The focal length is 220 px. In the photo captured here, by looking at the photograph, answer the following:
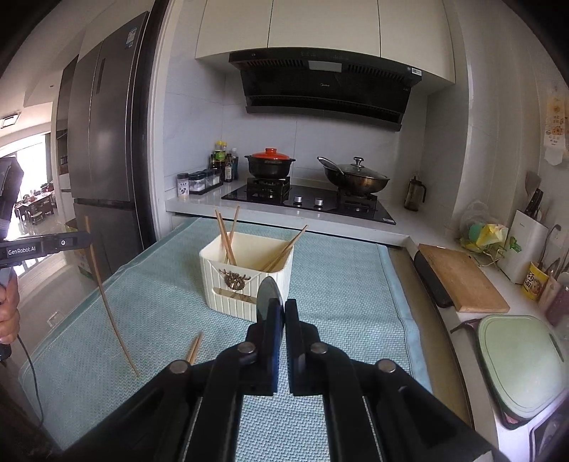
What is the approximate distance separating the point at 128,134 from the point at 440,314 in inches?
50.92

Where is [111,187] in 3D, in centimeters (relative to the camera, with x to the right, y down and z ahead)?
(-88.6, -30.7, 85.6)

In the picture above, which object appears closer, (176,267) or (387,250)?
(176,267)

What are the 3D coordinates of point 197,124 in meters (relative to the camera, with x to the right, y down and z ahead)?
(-0.445, -0.645, 0.973)

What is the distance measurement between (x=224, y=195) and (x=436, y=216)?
39.63 inches

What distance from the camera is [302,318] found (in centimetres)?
42.5

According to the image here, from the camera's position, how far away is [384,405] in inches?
2.06

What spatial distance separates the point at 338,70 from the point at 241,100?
0.64 m

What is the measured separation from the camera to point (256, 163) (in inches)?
38.35

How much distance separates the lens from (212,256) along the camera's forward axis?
430 mm

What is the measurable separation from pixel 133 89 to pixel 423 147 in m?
1.55

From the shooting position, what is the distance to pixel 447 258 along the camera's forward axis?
52.8 cm

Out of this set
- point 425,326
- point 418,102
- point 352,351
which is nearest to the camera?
point 352,351

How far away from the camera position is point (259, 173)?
1003 mm

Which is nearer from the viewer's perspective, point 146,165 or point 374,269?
point 374,269

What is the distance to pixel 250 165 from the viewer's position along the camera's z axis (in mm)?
1015

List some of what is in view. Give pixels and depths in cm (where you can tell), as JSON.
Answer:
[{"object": "green lidded box", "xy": [519, 359]}, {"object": "cream utensil holder", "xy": [245, 281], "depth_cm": 36.5}, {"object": "metal spoon", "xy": [269, 295]}, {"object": "wooden cutting board", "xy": [462, 277], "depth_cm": 43.5}, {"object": "teal mat", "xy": [341, 284], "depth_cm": 54.1}]

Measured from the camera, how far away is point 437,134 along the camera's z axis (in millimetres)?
812
